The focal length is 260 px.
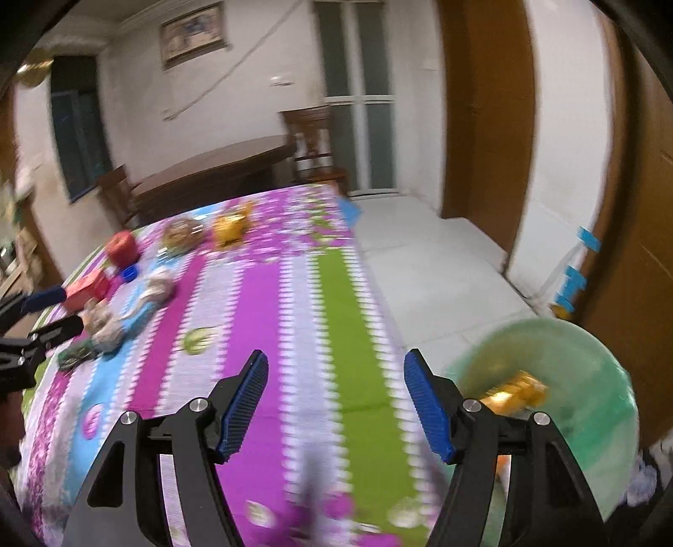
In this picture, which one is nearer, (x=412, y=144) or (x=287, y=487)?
(x=287, y=487)

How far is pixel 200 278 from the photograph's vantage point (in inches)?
12.68

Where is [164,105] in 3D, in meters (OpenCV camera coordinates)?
(-1.563, -1.641, 1.528)

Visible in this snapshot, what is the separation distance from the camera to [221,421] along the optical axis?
0.223ft

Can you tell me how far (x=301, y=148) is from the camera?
2.07 metres

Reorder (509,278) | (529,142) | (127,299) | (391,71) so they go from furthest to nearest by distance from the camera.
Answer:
(391,71) → (509,278) → (529,142) → (127,299)

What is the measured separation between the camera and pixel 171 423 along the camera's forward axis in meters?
0.06

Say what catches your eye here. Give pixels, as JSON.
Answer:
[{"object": "green bin", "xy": [589, 379]}, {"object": "gold wrapper", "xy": [515, 391]}]

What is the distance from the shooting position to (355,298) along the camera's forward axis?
0.26m

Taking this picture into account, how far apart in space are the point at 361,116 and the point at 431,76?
80.6 centimetres

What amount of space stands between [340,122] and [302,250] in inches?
90.04

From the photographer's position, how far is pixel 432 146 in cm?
191.4

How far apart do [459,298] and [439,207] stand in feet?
3.67

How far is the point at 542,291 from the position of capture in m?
1.05

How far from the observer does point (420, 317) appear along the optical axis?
1235mm

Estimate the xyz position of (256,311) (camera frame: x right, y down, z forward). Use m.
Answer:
(-0.082, 0.027, 0.259)

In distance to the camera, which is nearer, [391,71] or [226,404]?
[226,404]

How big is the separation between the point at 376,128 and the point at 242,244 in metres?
2.37
